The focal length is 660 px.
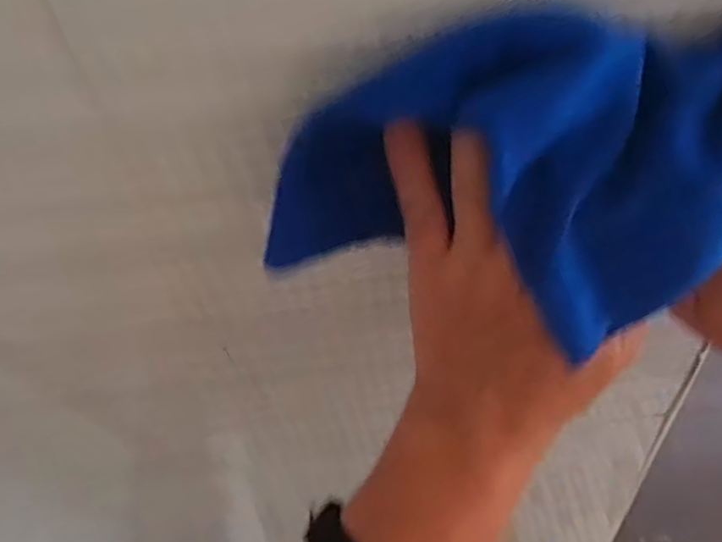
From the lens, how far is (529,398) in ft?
0.900

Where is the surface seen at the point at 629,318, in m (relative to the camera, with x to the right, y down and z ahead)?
(0.106, 0.019, 0.253)

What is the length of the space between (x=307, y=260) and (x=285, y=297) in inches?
3.57

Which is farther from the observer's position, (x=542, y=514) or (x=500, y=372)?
(x=542, y=514)

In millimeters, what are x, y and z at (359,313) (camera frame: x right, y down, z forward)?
(0, 23, 378)

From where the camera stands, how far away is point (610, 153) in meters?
0.228

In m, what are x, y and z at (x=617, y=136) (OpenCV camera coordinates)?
(0.093, -0.049, 0.228)

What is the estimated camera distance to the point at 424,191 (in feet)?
0.882

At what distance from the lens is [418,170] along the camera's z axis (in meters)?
0.266

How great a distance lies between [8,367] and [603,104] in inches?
22.29

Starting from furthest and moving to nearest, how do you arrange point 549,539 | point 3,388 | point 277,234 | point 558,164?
point 549,539 > point 3,388 > point 277,234 > point 558,164

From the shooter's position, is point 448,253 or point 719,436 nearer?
point 448,253

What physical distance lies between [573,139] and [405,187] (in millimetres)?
73

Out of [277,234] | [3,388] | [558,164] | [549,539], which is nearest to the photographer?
[558,164]

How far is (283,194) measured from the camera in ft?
0.835

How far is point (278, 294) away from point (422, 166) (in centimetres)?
12.8

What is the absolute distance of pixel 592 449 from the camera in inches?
35.26

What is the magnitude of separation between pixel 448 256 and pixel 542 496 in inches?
28.27

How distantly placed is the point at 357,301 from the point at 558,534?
651mm

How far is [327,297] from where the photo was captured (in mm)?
367

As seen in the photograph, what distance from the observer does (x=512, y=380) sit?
275mm

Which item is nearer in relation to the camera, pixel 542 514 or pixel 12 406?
pixel 12 406

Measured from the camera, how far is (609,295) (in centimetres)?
24.7
